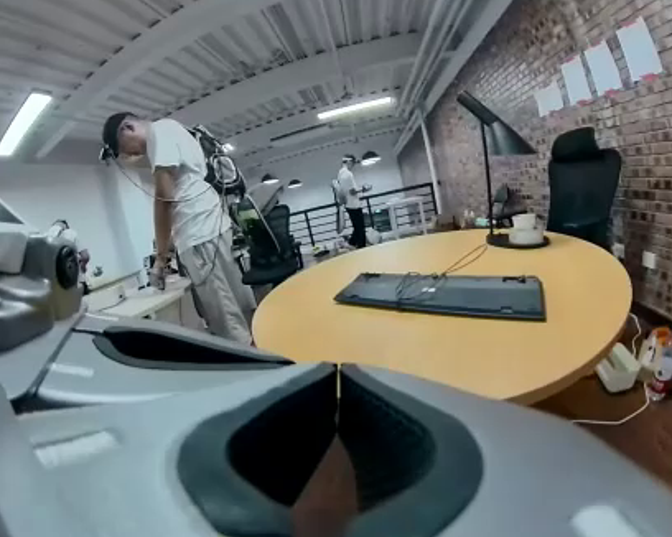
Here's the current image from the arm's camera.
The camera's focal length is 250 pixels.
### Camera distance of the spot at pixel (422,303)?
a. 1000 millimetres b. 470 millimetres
b. 470 millimetres

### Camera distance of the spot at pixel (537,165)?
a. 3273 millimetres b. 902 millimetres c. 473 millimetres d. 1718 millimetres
d. 1718 millimetres

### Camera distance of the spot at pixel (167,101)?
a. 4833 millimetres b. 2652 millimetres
b. 2652 millimetres

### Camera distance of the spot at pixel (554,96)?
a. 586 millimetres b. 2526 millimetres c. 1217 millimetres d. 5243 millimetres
c. 1217 millimetres

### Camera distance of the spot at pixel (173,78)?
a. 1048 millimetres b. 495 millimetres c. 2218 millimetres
c. 2218 millimetres

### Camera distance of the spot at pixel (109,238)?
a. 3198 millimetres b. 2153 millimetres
a. 3198 millimetres

